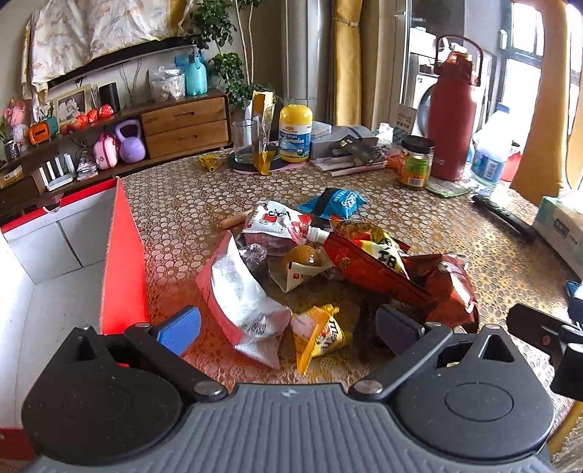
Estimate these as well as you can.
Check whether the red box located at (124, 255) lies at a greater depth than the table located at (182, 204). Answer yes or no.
no
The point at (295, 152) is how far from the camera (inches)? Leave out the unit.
19.7
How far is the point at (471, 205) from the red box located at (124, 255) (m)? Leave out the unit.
0.527
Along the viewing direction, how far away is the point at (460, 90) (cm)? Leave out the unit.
37.2
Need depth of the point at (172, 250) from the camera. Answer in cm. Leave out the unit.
33.0
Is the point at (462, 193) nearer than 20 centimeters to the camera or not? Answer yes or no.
no
